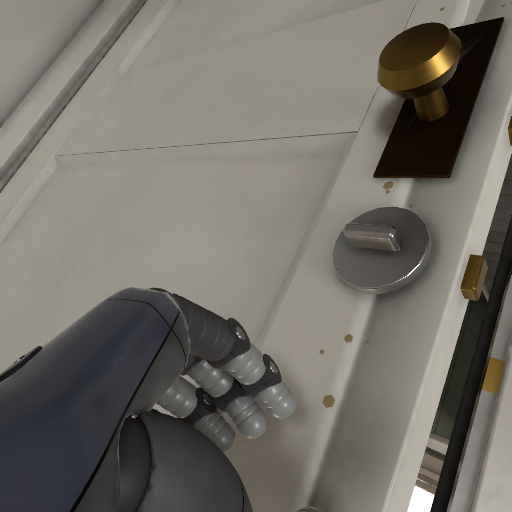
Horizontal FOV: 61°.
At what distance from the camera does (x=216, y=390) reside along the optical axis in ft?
0.634

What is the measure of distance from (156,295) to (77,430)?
0.058 meters

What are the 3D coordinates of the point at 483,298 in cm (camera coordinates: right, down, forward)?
(128.1, 23.9, 242.8)

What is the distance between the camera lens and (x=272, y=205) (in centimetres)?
37.7

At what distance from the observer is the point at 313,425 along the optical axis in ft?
0.792

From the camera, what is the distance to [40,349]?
0.104 m

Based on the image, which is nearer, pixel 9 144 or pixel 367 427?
pixel 367 427

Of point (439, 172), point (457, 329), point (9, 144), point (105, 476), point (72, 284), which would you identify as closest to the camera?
point (105, 476)

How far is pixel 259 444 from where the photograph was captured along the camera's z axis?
0.253 metres

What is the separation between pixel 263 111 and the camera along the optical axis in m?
0.446

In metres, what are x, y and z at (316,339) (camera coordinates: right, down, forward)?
(0.038, 0.052, 0.270)

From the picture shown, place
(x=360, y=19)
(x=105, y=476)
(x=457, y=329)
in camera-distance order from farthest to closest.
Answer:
(x=360, y=19) → (x=457, y=329) → (x=105, y=476)

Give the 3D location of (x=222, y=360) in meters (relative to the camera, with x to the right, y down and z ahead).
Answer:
(-0.014, 0.043, 0.176)

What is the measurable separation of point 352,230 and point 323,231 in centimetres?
5.0

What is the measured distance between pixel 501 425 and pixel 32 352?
382 millimetres

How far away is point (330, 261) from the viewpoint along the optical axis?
296 mm

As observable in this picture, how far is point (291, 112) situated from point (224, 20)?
347 millimetres

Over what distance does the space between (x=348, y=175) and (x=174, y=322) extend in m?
0.238

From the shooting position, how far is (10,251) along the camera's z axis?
2.069 feet

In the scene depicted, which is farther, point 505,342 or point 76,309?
point 76,309

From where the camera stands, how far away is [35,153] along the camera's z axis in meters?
0.781

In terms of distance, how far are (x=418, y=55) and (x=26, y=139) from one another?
758 mm

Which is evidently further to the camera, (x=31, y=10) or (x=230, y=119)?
(x=31, y=10)
